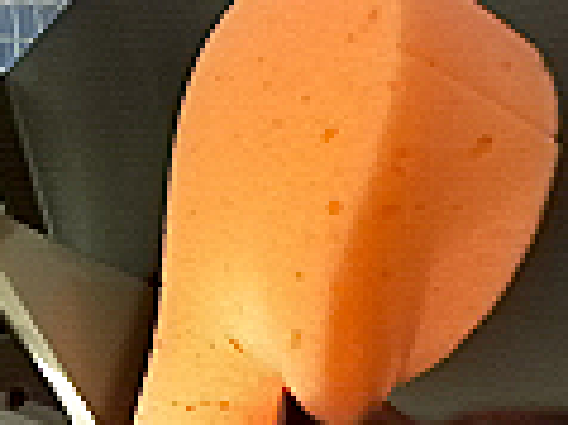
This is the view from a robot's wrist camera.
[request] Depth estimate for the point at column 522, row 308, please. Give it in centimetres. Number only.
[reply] 19.9
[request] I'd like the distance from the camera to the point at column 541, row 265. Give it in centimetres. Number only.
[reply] 19.2
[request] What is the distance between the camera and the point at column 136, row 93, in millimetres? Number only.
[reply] 304
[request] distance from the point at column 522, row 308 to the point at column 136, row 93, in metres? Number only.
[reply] 0.277
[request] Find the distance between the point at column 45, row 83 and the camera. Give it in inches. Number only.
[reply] 14.0
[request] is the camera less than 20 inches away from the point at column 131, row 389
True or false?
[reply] true
